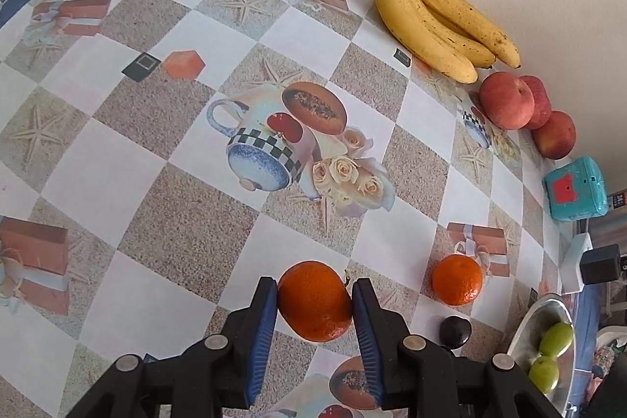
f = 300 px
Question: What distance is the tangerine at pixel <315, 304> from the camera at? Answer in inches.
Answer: 4.4 in from the camera.

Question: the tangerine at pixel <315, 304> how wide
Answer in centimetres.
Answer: Best guess: 2.8 cm.

